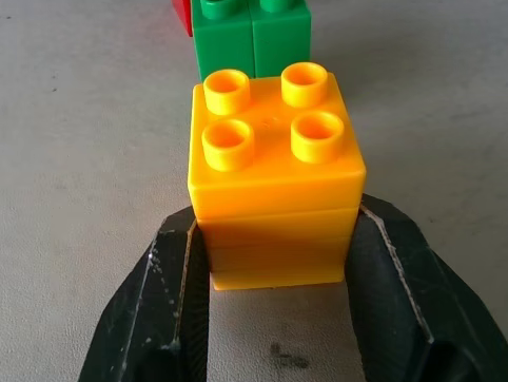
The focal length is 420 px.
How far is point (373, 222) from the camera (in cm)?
8.0
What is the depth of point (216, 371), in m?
0.08
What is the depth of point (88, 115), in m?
0.14
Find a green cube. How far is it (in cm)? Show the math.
Location: (276, 4)
Edges: (251, 18), (309, 10)
Size in pixels = sqrt((309 - 251)^2 + (18 - 10)^2) = 59 px
Physical size ≈ 1.4 cm
Distance = focal length * physical size / size in pixels = 420 * 1.4 / 59 = 10.0 cm
